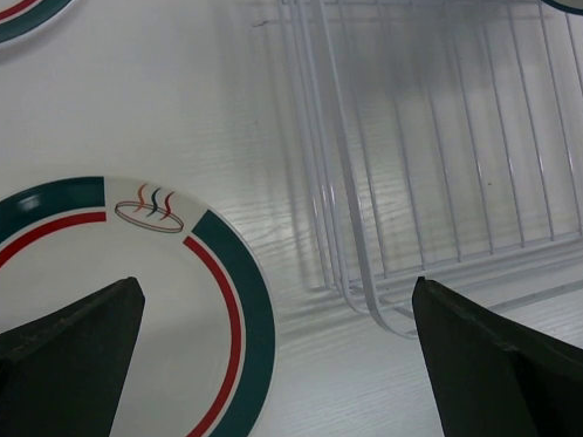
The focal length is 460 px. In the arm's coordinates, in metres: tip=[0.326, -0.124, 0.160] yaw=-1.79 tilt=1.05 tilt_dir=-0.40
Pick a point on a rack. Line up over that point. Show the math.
Rack: at (480, 155)
Where the gripper would land: (214, 295)
Offset right in the image ~ 0.209 m
Offset up in the image ~ 0.110 m
Image right, in the arm's axes = (cos(yaw), sin(yaw)) = (cos(-1.79), sin(-1.79)) = (-0.217, -0.976)
Image up, in the arm's axes = (-sin(yaw), cos(yaw)) = (0.976, -0.217)
Move = offset right * image right + offset up * image up = 0.209 * (-0.217, -0.976) + 0.110 * (0.976, -0.217) = (0.062, -0.228) m
New position = tip + move = (0.326, -0.124) + (0.062, -0.228) = (0.388, -0.352) m
Distance to move = sqrt(0.062**2 + (-0.228)**2) = 0.236 m
Lined up before moving (within 0.02 m)? 0.236 >= 0.02, so no
